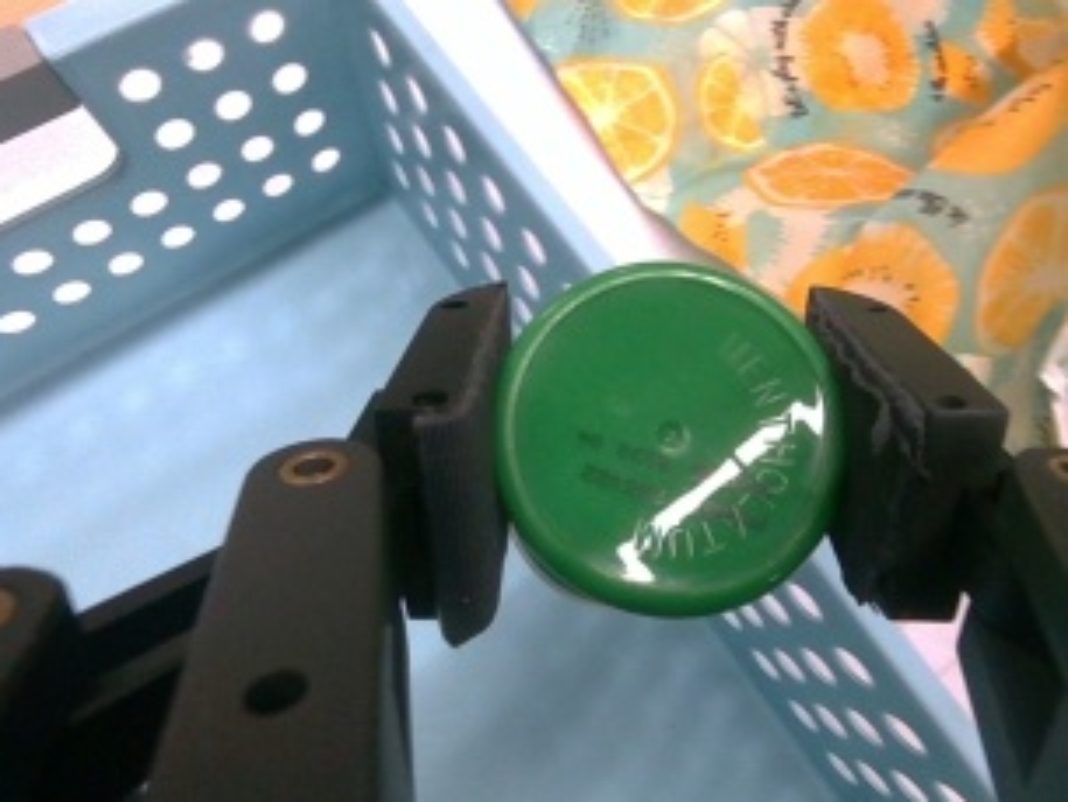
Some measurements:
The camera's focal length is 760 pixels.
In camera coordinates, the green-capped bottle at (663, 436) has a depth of eight centimetres.
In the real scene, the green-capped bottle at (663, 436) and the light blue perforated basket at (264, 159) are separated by seventeen centimetres, point to point.
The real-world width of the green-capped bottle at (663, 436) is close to four centimetres.
